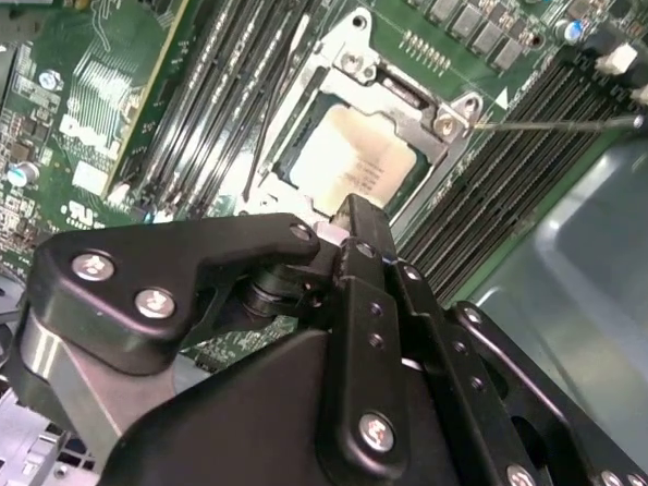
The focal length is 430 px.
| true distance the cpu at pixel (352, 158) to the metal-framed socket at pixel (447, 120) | 0.042 m |
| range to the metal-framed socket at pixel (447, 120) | 0.178 m |
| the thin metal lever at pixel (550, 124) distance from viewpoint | 0.181 m |
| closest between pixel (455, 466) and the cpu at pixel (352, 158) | pixel (455, 466) |
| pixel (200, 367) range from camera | 0.246 m |
